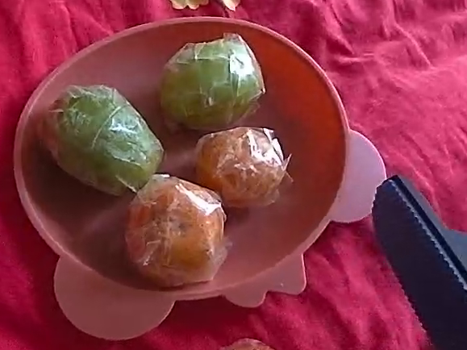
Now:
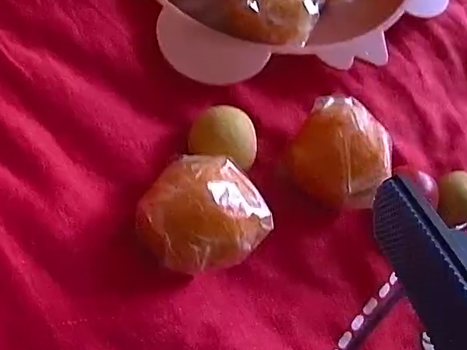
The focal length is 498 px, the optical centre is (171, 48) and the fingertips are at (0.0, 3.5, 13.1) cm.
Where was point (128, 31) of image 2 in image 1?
[27, 280]
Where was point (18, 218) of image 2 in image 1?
out of view
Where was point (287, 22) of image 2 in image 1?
[190, 274]
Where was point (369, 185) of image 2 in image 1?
out of view
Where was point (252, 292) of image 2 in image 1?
out of view
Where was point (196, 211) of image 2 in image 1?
out of view
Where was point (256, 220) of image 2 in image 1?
out of view
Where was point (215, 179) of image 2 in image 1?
out of view
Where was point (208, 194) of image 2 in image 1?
out of view
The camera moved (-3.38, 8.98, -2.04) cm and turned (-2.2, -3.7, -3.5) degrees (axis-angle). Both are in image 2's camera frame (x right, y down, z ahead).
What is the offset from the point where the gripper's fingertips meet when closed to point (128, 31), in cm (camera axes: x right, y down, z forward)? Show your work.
Same point in image 1: (27, 280)
Lens distortion: too large to triangulate
Depth ≈ 20.7 cm
Right of the camera = (x - centre x) * depth / focal length = (128 - 171) * 20.7 / 498 = -1.8 cm
Down from the camera = (y - centre y) * depth / focal length = (31 - 48) * 20.7 / 498 = -0.7 cm
From the fingertips = (right, down, depth) - fingertips = (-1.8, -0.7, 20.7) - (0.0, 3.5, 13.1) = (-1.8, -4.2, 7.6) cm
Between the fingers? no
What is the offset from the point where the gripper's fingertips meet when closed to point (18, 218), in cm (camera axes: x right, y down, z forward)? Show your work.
Same point in image 1: out of view, so can't triangulate
Depth ≈ 15.1 cm
Right of the camera ≈ -5.0 cm
Down from the camera ≈ 5.6 cm
From the fingertips = (right, down, depth) - fingertips = (-5.0, 5.6, 15.1) - (0.0, 3.5, 13.1) = (-5.0, 2.1, 2.0) cm
Between the fingers? no
